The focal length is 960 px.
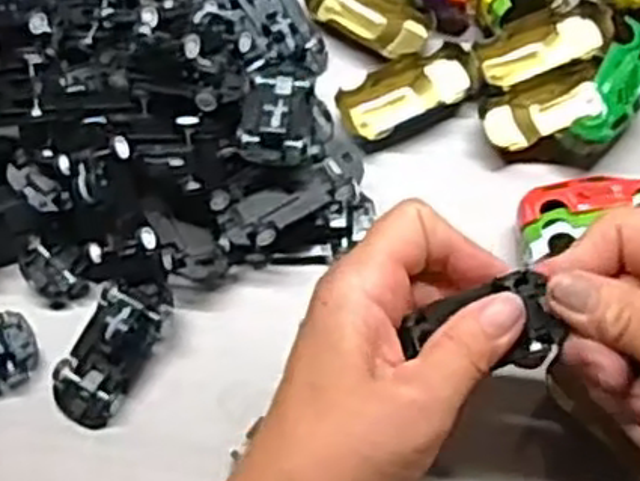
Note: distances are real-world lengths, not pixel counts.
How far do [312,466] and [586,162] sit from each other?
0.21 meters

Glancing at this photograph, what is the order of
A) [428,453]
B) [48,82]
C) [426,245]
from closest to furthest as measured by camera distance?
[428,453]
[426,245]
[48,82]

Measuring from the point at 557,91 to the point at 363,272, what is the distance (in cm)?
16.9

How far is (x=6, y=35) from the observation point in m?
0.41

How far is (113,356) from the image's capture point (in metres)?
0.40

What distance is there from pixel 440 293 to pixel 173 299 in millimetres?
124

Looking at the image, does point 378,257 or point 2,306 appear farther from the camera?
point 2,306

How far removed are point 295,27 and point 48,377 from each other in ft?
0.63

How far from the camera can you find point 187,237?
410 millimetres

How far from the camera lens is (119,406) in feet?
1.31

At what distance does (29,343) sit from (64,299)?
23 millimetres

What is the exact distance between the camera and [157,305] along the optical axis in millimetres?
401

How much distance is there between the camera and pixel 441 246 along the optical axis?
1.113ft

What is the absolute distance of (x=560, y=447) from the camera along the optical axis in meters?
0.39

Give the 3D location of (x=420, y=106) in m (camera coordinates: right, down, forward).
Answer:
(0.047, -0.062, 0.445)

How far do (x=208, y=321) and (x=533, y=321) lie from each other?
146 millimetres

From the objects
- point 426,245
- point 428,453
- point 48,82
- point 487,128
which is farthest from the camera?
point 487,128

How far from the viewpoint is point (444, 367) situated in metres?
0.31

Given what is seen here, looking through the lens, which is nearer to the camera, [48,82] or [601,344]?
[601,344]

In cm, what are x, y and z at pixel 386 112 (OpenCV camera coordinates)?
(3.1, -5.9, 44.7)

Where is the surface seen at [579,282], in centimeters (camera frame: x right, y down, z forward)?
(8.7, 1.4, 32.6)

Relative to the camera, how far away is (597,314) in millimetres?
322

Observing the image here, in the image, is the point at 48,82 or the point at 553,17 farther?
the point at 553,17
